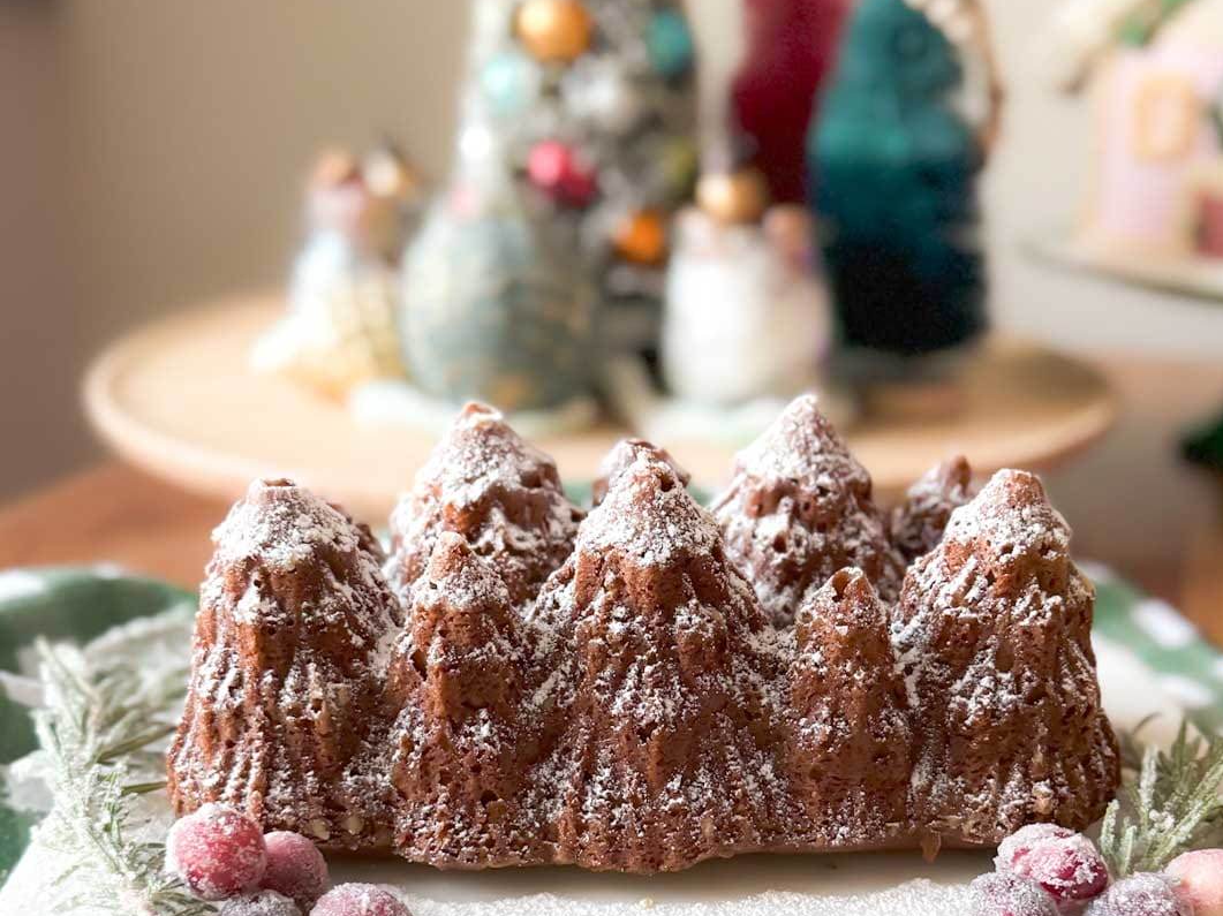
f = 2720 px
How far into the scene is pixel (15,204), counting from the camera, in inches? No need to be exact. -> About 49 inches.
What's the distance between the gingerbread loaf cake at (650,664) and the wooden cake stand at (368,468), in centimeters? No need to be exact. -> That's roughly 25 centimeters.
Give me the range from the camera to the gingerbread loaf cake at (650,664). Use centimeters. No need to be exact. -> About 65 centimeters from the camera.
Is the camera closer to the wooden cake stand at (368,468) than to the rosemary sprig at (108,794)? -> no
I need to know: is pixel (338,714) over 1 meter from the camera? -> no
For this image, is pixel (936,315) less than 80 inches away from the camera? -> yes
